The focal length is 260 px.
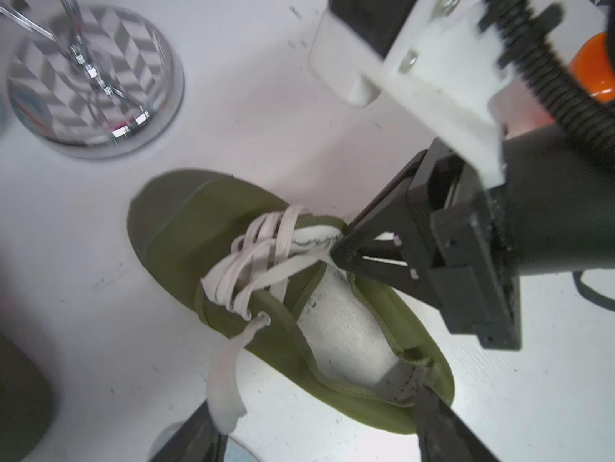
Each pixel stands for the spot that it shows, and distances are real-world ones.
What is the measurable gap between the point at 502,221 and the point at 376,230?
0.050m

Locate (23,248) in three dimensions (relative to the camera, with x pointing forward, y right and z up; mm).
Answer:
(217, -244, -14)

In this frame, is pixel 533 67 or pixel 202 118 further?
pixel 202 118

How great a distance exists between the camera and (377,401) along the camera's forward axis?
0.169 meters

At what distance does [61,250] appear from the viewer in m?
0.218

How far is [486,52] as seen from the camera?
8.8cm

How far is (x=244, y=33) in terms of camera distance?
0.955ft

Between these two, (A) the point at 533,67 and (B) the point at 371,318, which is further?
(B) the point at 371,318

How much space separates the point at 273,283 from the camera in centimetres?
15.3

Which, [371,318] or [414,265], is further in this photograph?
[371,318]

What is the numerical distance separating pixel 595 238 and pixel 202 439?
0.439 feet

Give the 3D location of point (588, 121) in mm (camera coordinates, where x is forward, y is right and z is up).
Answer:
(80, 84, 31)

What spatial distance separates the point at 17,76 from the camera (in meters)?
0.236

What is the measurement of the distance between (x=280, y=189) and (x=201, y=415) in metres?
0.192

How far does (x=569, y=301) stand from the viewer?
23.2 cm

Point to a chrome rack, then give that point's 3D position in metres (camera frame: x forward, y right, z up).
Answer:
[94,79], at (0.238, -0.195, 0.129)

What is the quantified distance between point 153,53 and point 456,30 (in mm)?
275

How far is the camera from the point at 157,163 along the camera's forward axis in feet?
0.801
